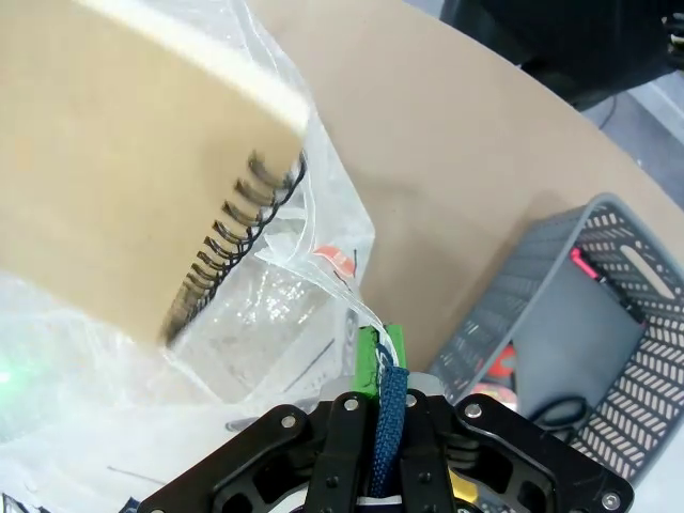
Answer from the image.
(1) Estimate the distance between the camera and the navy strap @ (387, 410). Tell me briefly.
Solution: Somewhere near 3.8 in.
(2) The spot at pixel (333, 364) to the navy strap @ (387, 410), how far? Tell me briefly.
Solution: I get 11.5 in.
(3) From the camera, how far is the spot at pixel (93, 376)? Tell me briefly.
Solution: It's 15.6 in away.
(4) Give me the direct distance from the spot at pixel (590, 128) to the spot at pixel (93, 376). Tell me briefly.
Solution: Straight line: 25.9 in.
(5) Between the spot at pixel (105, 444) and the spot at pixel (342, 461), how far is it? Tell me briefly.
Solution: They're about 19.5 in apart.
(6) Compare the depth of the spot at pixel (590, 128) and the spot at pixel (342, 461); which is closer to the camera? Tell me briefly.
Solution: The spot at pixel (342, 461) is closer to the camera.
